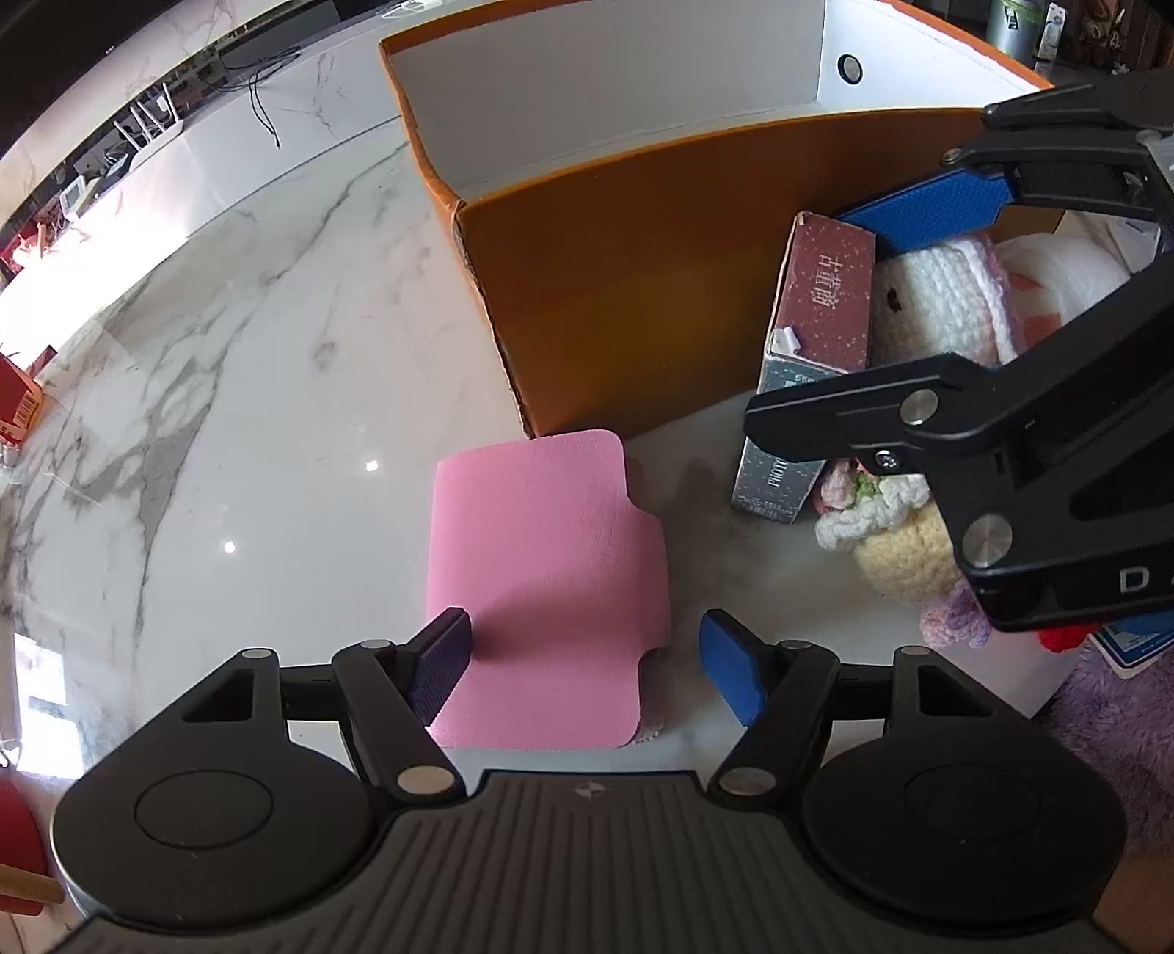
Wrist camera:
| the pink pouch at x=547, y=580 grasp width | 7.6 centimeters. |
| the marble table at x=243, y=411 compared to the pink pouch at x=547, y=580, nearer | The pink pouch. |
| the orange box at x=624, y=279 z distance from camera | 13.6 centimeters. |
